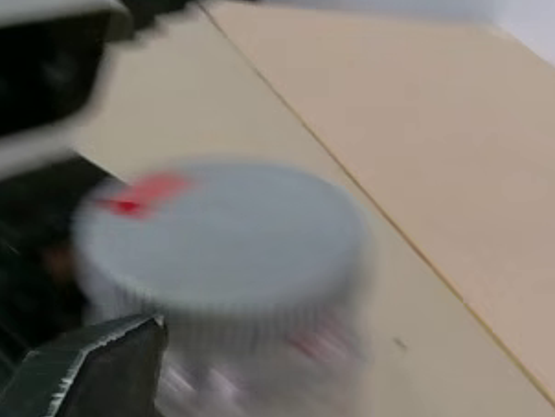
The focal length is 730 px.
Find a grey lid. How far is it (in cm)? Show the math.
Location: (241, 250)
Edge pixels: (76, 253), (362, 253)
Size in the image = 362 - 76 = 286 px
Actual size ≈ 4.9 cm
Depth = focal length * actual size / size in the image = 730 * 4.9 / 286 = 12.5 cm
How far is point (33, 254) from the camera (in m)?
0.159
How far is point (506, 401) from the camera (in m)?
0.328
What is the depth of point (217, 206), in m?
0.129
